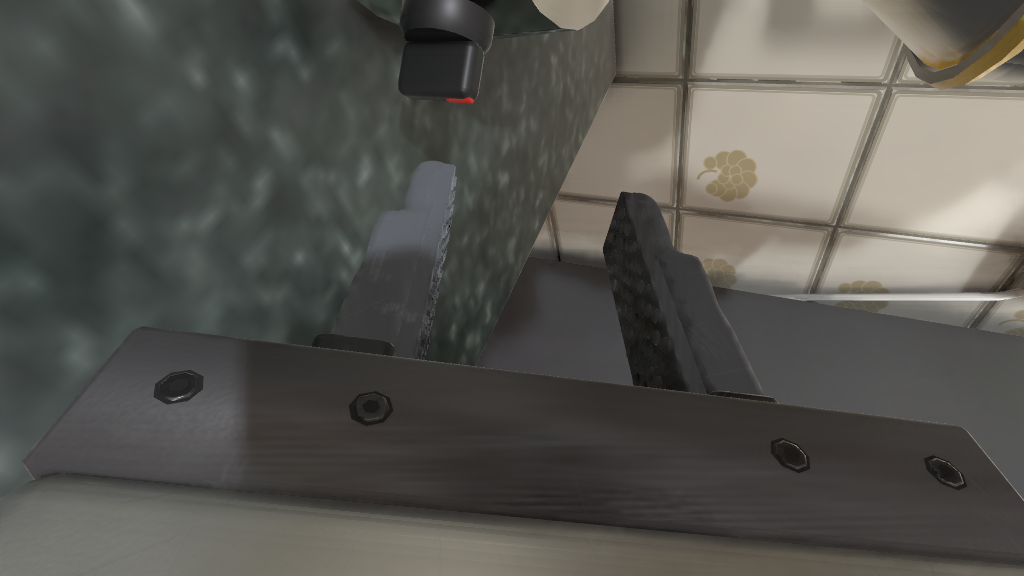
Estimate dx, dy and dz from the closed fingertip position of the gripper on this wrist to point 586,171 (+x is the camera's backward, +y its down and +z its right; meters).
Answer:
(-0.433, -0.106, 0.076)

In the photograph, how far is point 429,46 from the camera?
0.515 feet

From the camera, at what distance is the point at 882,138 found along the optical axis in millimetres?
438

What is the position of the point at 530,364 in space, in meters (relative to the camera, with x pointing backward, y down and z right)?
(-0.585, 0.085, 0.020)

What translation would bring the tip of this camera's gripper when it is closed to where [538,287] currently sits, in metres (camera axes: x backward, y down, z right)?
(-0.502, 0.022, 0.027)

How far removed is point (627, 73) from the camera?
0.478 meters

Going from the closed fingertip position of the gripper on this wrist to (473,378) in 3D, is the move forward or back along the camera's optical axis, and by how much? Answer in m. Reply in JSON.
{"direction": "back", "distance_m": 0.085}

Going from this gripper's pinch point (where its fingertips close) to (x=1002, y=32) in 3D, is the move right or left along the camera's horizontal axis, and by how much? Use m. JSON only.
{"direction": "right", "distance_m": 0.093}

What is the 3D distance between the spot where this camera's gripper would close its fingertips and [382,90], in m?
0.082

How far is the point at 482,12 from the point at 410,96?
32 millimetres

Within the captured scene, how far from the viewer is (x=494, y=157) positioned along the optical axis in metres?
0.282

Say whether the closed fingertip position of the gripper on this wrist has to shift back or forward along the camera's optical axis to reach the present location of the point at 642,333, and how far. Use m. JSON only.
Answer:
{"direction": "back", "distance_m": 0.036}

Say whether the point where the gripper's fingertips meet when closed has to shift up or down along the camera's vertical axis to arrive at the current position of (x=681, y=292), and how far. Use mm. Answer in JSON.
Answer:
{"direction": "down", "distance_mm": 24}

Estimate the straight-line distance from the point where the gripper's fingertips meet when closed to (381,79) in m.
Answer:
0.083

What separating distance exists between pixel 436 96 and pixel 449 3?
0.025 m

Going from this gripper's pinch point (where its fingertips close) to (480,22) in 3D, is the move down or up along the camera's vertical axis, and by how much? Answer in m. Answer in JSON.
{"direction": "up", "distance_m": 0.053}

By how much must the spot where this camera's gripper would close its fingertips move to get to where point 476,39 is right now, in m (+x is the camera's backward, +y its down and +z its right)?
(-0.002, -0.049, -0.016)

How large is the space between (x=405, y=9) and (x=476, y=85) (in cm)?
2.8

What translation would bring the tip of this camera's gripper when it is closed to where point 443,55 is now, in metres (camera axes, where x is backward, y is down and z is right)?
(-0.004, -0.046, -0.026)

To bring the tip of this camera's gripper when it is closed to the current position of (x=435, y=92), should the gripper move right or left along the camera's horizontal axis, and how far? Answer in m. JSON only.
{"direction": "left", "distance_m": 0.029}
